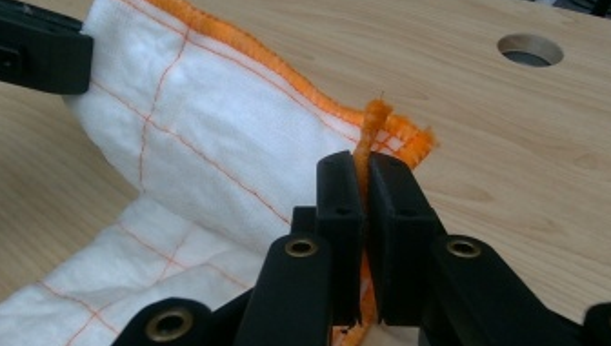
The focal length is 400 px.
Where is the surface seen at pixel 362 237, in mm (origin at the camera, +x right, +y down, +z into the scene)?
(11, 12, 75)

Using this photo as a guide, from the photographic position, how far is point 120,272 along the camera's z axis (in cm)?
18.9

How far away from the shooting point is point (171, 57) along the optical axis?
0.136m

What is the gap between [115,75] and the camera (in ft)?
0.467

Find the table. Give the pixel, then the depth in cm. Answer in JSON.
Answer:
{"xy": [571, 150], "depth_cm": 23.6}

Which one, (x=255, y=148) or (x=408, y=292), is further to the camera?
(x=255, y=148)

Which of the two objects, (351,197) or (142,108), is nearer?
(351,197)

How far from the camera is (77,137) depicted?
274 millimetres

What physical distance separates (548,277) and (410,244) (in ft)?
0.495

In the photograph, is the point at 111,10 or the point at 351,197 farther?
the point at 111,10

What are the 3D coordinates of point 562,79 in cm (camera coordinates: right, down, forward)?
(19.1, -7.0, 28.4)

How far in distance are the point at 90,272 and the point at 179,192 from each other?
0.261 ft

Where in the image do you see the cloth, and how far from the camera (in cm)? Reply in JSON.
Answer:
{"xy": [199, 142], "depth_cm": 13.0}

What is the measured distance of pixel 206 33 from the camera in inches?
5.28

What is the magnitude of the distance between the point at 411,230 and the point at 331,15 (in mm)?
335

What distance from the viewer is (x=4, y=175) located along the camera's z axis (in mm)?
253

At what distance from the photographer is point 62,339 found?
0.159 metres

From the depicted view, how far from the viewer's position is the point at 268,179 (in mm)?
120

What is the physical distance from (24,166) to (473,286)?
0.940ft
